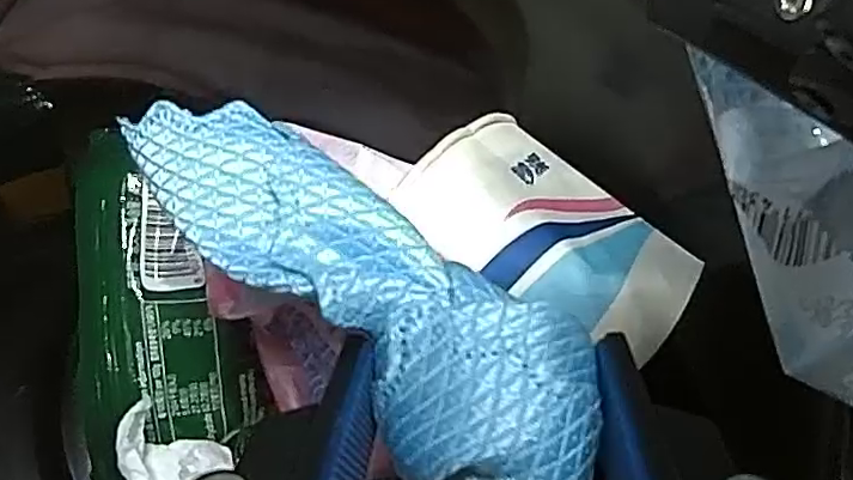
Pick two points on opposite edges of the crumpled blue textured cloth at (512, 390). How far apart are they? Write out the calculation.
True size ≈ 3.7 cm
Edge pixels: (396, 466), (592, 340)
Apparent size = √((592 − 396)² + (466 − 340)²) = 233 px
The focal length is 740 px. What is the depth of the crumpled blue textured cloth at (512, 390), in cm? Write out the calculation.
Distance from the camera = focal length × true size / apparent size = 740 × 3.7 / 233 = 11.8 cm
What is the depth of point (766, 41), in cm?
9.2
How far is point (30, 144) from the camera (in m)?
0.142
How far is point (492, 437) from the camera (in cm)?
10.2
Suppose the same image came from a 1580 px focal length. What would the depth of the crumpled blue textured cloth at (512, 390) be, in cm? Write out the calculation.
Distance from the camera = focal length × true size / apparent size = 1580 × 3.7 / 233 = 25.1 cm
